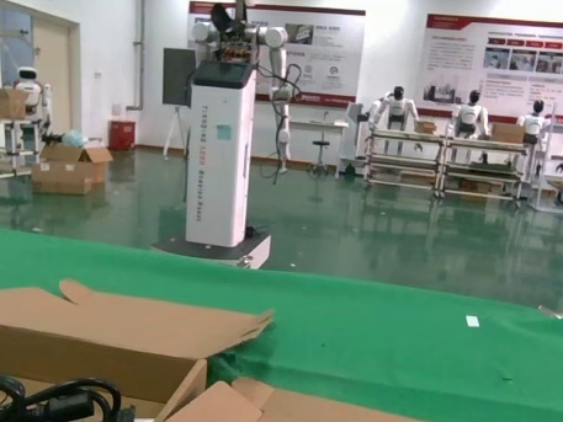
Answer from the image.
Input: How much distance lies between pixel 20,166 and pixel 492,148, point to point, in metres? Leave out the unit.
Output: 5.416
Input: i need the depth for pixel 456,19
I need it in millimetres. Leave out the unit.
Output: 6208
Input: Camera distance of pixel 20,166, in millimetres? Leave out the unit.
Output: 5367
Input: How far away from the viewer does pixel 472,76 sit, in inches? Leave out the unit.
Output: 247.3
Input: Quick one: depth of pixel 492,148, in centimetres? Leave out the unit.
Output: 580.9
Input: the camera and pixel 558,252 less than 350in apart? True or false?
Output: true
